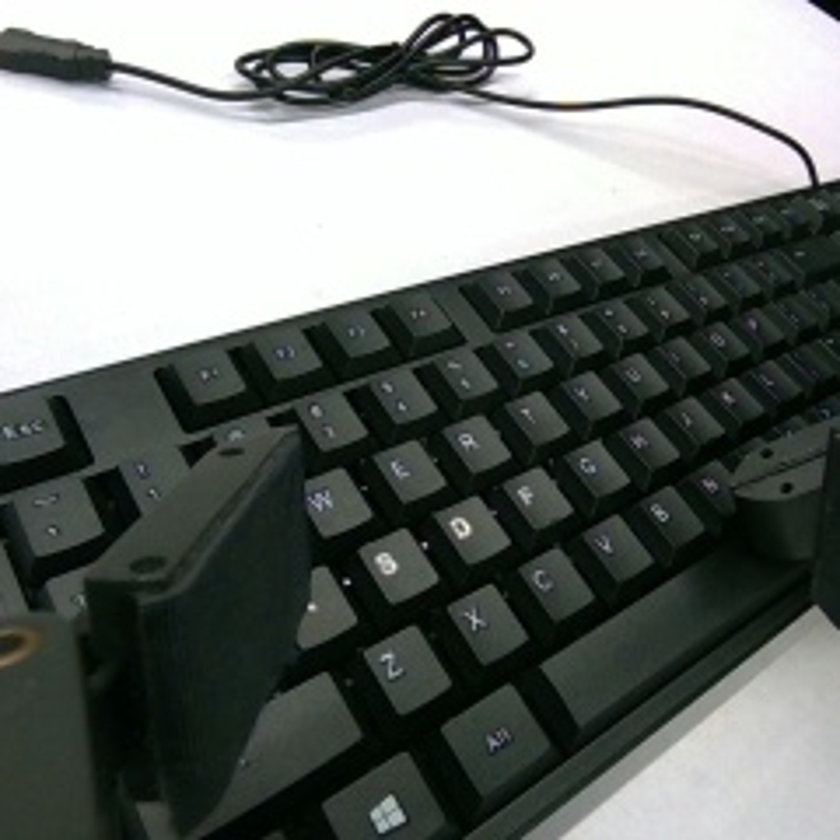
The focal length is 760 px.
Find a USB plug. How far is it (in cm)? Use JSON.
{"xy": [33, 54], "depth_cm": 25.4}
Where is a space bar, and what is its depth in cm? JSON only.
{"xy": [593, 680], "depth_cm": 15.4}
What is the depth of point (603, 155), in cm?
33.1
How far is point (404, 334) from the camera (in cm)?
19.7
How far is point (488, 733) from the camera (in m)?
0.141
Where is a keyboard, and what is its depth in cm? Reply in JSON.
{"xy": [533, 400], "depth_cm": 19.4}
